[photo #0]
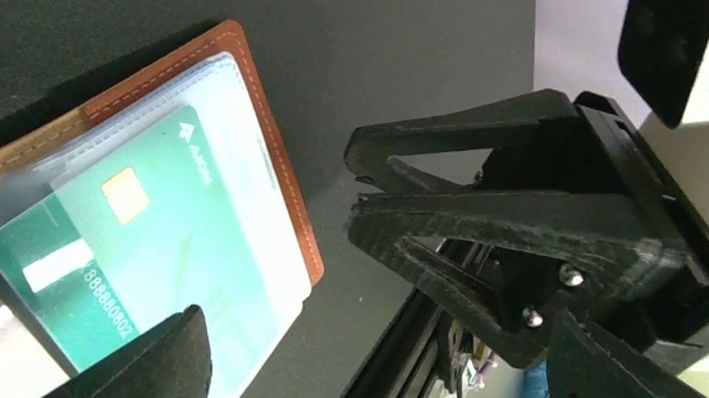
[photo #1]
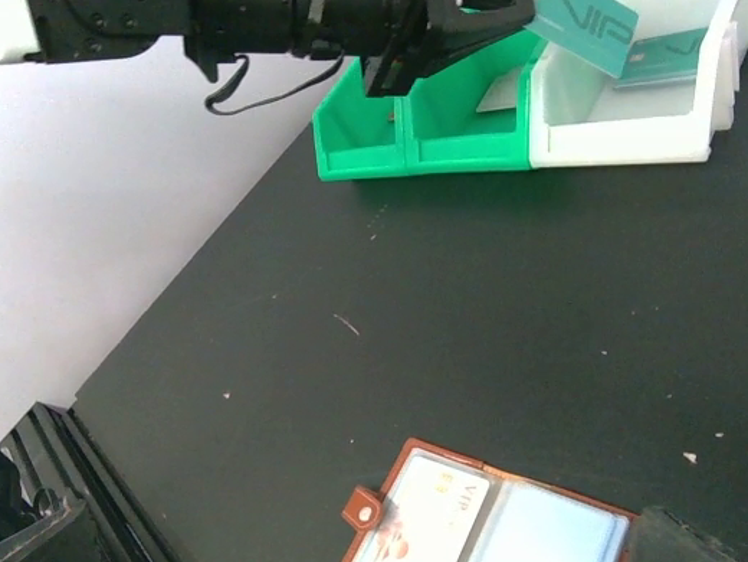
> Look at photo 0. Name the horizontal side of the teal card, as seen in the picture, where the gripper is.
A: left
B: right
B
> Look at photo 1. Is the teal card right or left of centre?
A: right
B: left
A
